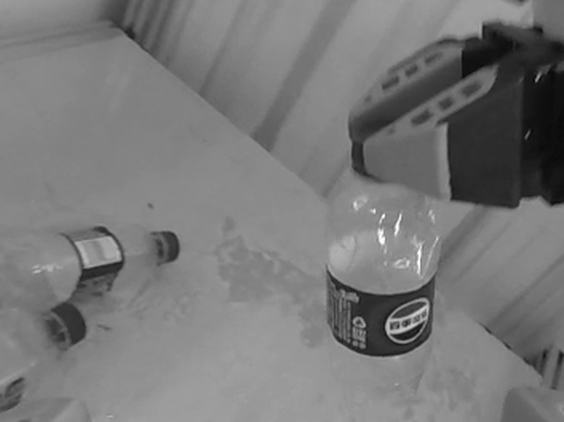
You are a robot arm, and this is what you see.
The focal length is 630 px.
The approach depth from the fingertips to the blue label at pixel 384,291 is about 0.179 m.
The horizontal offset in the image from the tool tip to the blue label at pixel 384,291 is 0.045 m to the right.
